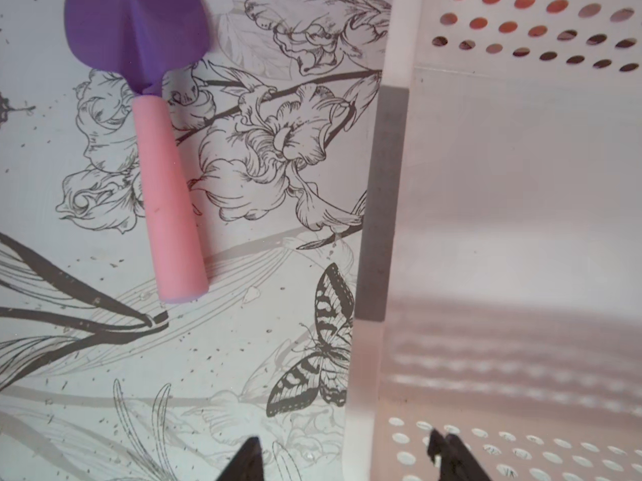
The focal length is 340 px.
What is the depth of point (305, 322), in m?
0.204
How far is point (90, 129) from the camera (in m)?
0.206
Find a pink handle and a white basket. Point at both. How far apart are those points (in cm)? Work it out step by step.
Pink handle: at (172, 231), depth ≈ 18.0 cm
White basket: at (605, 322), depth ≈ 20.2 cm
Difference across the image ≈ 24.9 cm
Depth difference = 20.2 − 18.0 = 2.2 cm
Total distance = √(difference across the image² + depth difference²) = √(24.9² + 2.2²) = 25.0 cm
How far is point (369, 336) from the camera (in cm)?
12.3
